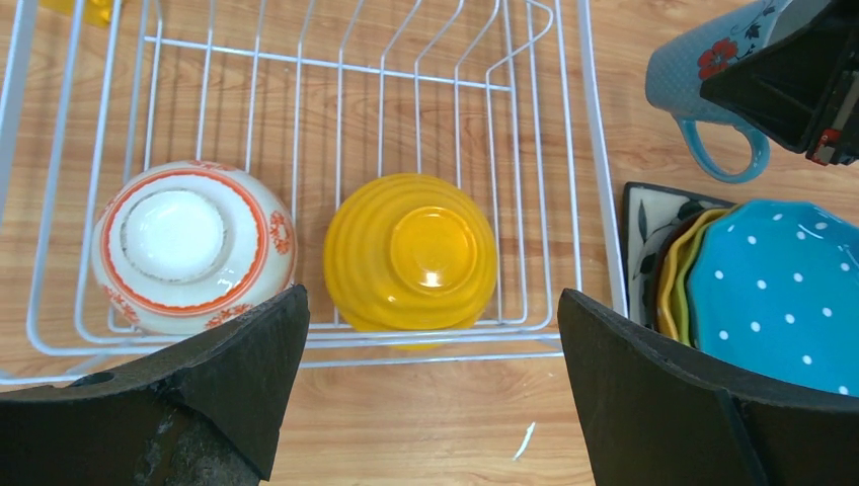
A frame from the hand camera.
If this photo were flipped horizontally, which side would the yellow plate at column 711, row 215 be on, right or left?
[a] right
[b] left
[b]
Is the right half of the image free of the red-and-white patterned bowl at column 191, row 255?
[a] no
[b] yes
[b]
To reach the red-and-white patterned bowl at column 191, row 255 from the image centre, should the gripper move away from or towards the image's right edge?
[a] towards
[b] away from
[b]
